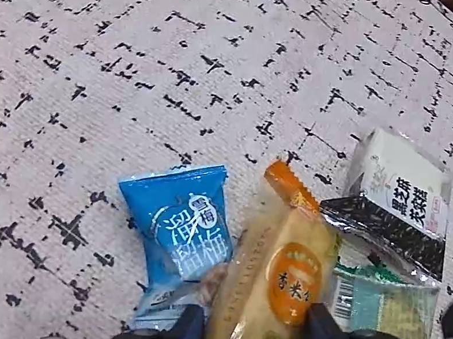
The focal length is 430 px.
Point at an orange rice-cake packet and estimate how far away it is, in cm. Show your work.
Pixel: (274, 289)
Opposite edges: (227, 273), (311, 303)
Span in the image = √((311 - 227)² + (303 - 273)²) = 89 px
Real span ≈ 3.2 cm
Distance = focal length · real span / span in the image = 430 · 3.2 / 89 = 15.5 cm
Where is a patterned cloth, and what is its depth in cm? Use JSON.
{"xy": [89, 58], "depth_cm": 20.4}
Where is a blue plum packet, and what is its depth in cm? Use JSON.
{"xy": [184, 231], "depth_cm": 16.6}
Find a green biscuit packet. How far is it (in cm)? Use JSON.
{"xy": [383, 300], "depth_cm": 17.7}
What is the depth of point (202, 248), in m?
0.165
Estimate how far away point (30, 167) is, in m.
0.173
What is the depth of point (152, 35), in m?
0.222
